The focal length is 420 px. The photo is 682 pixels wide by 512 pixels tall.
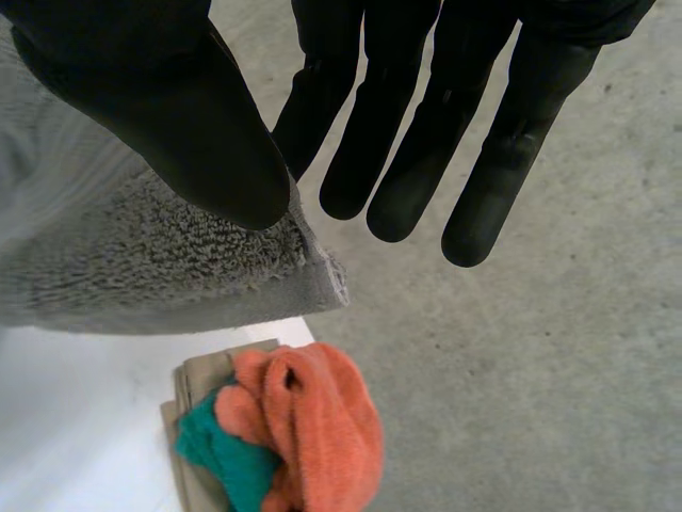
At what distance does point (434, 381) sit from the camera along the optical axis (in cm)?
75.9

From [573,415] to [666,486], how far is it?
182mm

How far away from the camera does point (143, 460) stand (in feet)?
1.30

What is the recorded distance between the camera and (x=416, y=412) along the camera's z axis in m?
0.78

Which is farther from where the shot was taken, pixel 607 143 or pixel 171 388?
pixel 607 143

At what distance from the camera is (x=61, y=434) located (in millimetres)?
345

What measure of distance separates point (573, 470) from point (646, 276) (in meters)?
0.36

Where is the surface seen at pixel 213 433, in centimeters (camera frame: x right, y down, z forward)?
(-11.0, 16.1, 37.2)

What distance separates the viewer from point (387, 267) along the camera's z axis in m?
0.73

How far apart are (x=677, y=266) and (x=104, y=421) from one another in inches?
29.99

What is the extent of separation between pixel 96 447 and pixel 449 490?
2.216 feet

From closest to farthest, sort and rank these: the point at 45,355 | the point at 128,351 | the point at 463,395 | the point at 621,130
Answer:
the point at 45,355, the point at 128,351, the point at 621,130, the point at 463,395

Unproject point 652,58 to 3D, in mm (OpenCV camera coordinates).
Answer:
(427, -263, 563)

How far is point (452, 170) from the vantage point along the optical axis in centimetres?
66.7

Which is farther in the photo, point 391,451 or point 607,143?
point 391,451

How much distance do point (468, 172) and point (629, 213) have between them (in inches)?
9.42

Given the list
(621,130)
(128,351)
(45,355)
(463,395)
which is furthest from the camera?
(463,395)

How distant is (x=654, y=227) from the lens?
1.996 feet

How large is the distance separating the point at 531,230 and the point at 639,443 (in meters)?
0.40

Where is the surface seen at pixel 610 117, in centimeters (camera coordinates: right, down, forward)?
(38.9, -19.2, 59.2)

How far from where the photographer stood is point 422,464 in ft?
2.65

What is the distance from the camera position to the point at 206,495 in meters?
0.40

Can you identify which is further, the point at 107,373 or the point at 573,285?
the point at 573,285
